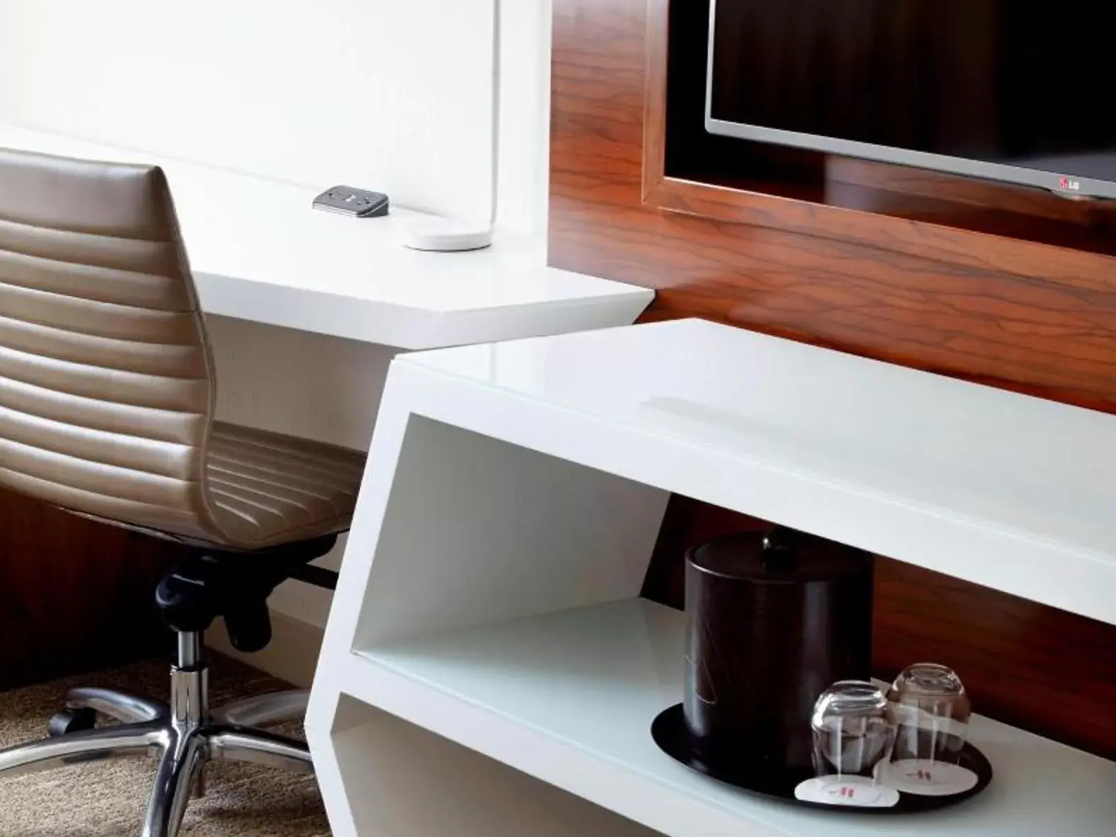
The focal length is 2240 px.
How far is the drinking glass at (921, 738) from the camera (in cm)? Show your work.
Edge pixels: (927, 663), (927, 796)
Actual size ≈ 11.7 cm
Size in the image = 796 − 663 = 133 px
Distance = focal length × actual size / size in the image = 2240 × 11.7 / 133 = 197.1 cm
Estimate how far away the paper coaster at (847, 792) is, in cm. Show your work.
Edge pixels: (794, 788), (899, 797)
Actual size ≈ 9.0 cm
Size in the image = √((899 − 794)² + (797 − 788)²) = 105 px
Distance = focal length × actual size / size in the image = 2240 × 9.0 / 105 = 192.0 cm
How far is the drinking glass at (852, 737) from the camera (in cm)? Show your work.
Edge pixels: (846, 680), (846, 808)
Actual size ≈ 11.1 cm
Size in the image = 808 − 680 = 128 px
Distance = focal length × actual size / size in the image = 2240 × 11.1 / 128 = 194.2 cm
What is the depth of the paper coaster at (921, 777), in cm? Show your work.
Edge pixels: (877, 776), (978, 778)
Actual size ≈ 8.8 cm
Size in the image = √((978 − 877)² + (778 − 776)²) = 101 px
Distance = focal length × actual size / size in the image = 2240 × 8.8 / 101 = 195.2 cm
